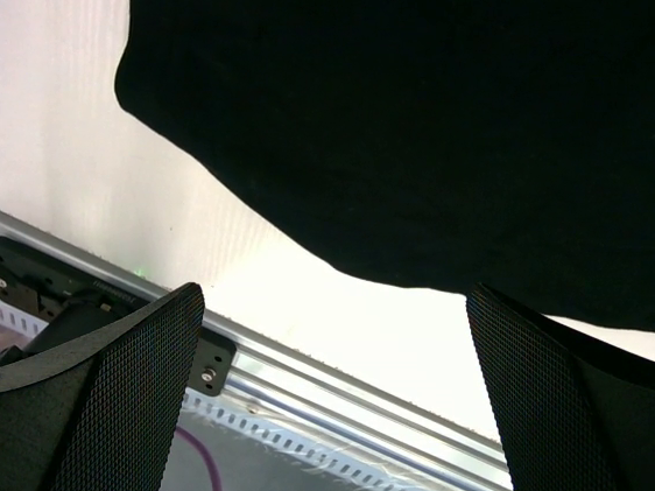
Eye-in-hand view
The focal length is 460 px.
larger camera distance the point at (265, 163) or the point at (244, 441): The point at (244, 441).
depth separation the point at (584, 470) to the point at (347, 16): 11.1 cm.
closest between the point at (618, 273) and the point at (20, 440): The point at (20, 440).
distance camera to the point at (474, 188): 22.3 cm.
